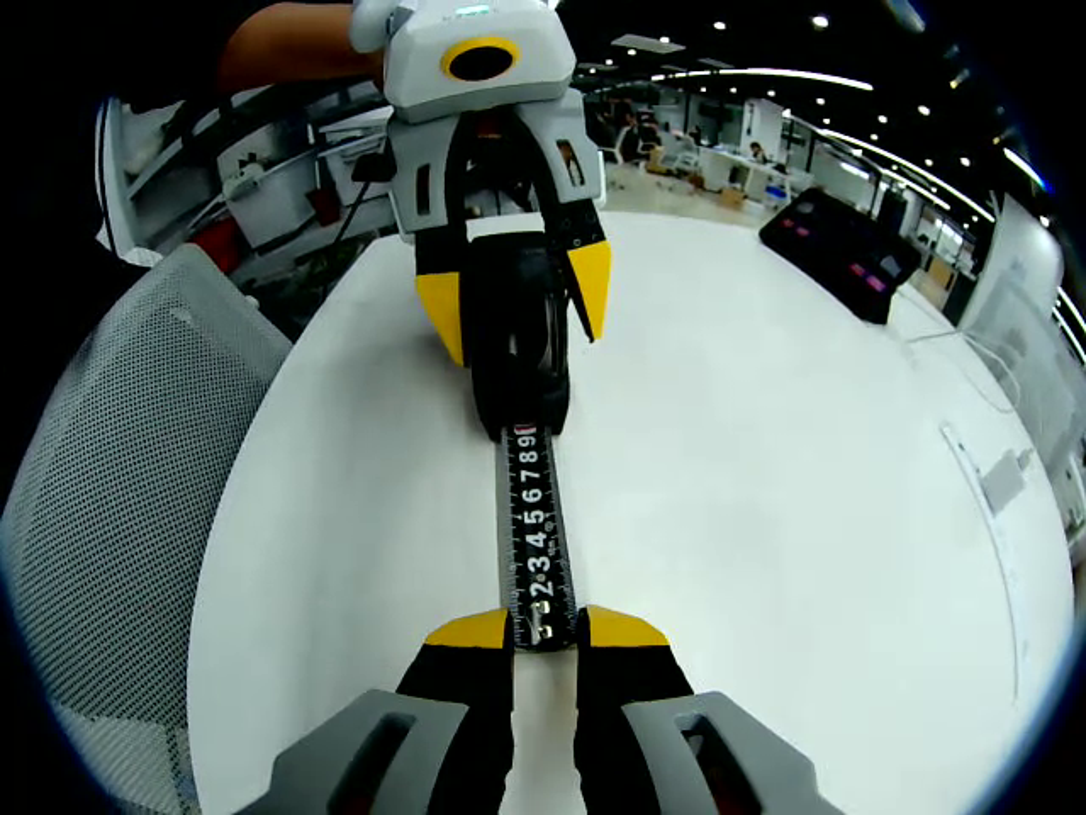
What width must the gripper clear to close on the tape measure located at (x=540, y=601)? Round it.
Approximately 1 inch
